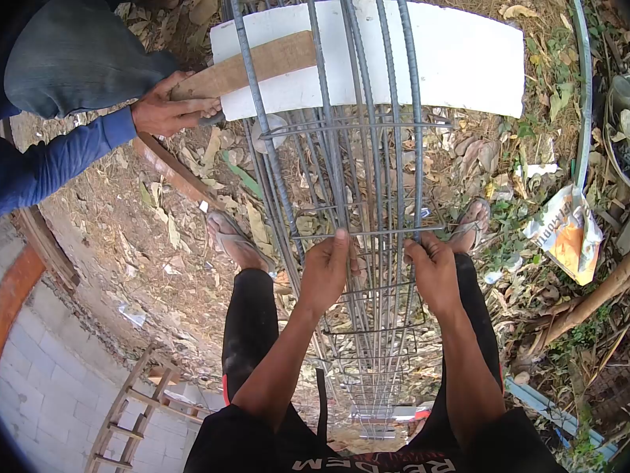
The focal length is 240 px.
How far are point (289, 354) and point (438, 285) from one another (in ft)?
0.753

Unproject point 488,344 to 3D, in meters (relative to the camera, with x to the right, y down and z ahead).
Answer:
(0.328, 0.208, 0.343)

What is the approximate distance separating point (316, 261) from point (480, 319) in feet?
1.158

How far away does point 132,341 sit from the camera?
64.80 inches

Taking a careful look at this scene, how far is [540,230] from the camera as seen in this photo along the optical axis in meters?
0.511

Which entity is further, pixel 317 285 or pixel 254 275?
pixel 254 275

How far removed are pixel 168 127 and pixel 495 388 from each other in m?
0.637

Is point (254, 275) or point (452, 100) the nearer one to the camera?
point (452, 100)

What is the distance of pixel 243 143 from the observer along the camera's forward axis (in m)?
0.536

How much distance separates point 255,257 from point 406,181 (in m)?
0.483

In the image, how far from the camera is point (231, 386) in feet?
1.183

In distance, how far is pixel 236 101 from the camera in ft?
1.226

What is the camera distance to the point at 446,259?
0.997 feet

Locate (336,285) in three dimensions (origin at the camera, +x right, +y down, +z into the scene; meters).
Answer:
(0.030, 0.069, 0.335)

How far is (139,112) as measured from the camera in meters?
0.286

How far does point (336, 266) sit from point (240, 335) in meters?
0.286

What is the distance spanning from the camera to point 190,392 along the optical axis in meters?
1.993

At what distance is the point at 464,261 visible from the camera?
541 mm

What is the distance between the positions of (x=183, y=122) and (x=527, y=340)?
1.401m

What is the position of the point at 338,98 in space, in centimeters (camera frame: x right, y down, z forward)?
(3.8, -23.7, 36.7)
